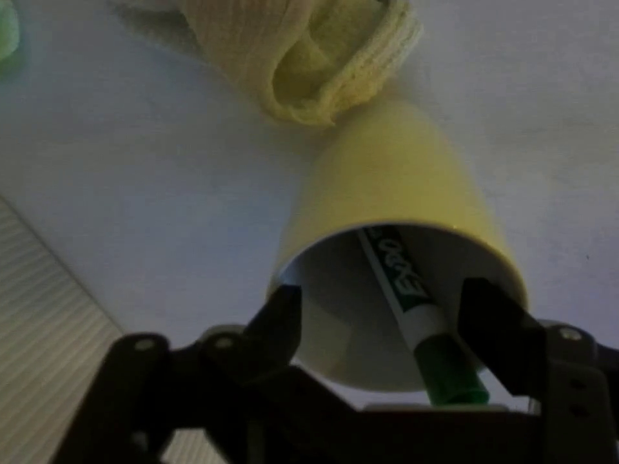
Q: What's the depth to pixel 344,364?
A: Seen from the camera, pixel 344,364 lies at a depth of 17.8 cm.
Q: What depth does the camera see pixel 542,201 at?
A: In camera coordinates, pixel 542,201 has a depth of 24.1 cm.
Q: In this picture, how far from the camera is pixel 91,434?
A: The estimated depth of pixel 91,434 from the camera is 8.5 cm.
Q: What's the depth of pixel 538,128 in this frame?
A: Measured from the camera, pixel 538,128 is 22.9 cm away.
